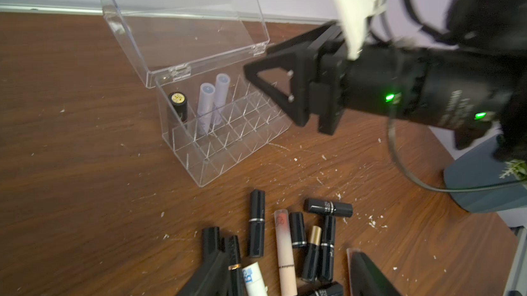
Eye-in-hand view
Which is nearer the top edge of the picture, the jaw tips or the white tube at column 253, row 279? The jaw tips are closer to the top edge than the white tube at column 253, row 279.
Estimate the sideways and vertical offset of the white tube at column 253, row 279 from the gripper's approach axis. Move the gripper 3.6cm left and 14.6cm down.
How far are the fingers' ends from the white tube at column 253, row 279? Something like 16.9cm.
